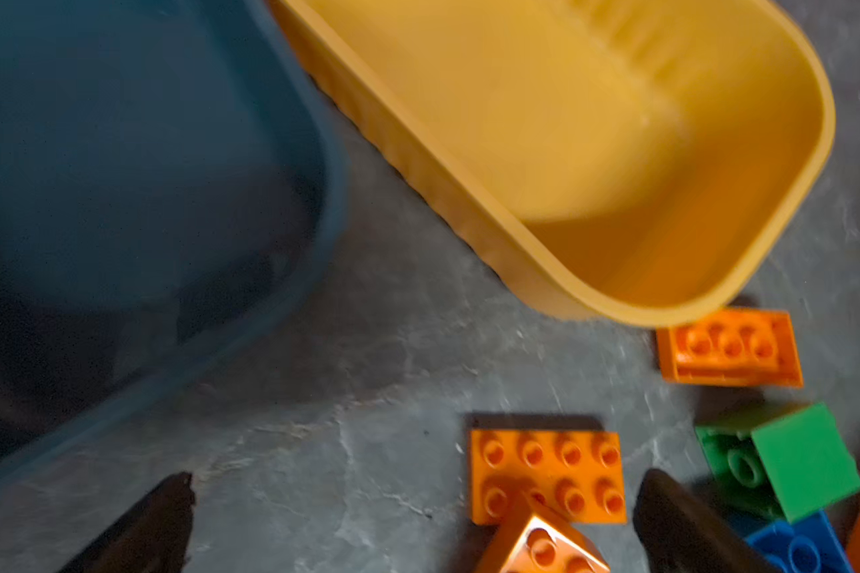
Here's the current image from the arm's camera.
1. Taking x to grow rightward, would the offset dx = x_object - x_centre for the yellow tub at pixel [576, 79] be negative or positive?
positive
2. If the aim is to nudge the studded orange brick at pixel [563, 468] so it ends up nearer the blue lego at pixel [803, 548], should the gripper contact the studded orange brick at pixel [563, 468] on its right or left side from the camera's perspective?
left
